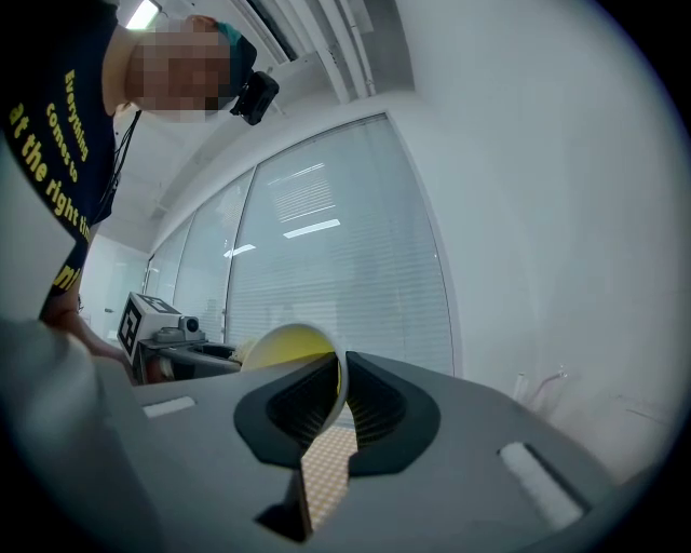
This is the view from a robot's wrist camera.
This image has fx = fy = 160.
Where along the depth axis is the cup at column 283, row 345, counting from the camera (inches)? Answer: roughly 4.8 inches
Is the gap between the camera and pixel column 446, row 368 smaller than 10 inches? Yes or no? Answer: no
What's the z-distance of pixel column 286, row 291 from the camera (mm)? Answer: roughly 691 millimetres
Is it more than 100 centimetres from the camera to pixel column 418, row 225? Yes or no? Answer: no
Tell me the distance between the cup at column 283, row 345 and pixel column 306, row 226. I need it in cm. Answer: roughly 69.4 centimetres
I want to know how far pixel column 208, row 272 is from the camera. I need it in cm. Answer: roughly 94.2 centimetres
